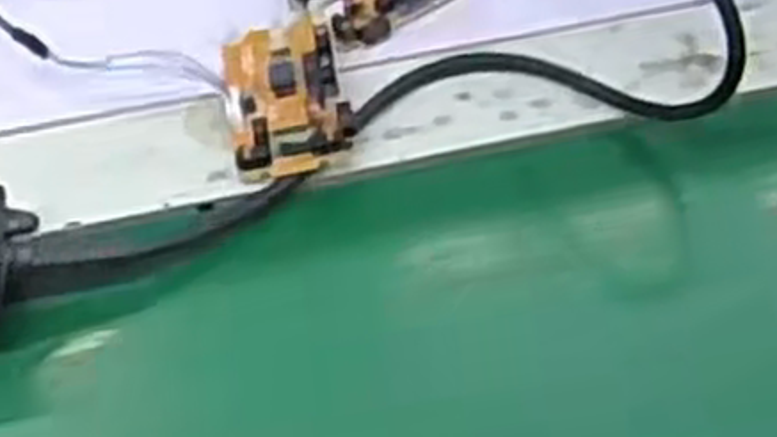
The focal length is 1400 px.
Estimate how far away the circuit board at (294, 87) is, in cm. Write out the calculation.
Edge pixels: (264, 27), (302, 178)
Physical span ≈ 5.8 cm
Apparent span = √((302 − 264)² + (178 − 27)²) = 156 px
Depth = focal length × physical span ÷ apparent span = 1400 × 5.8 ÷ 156 = 52.1 cm
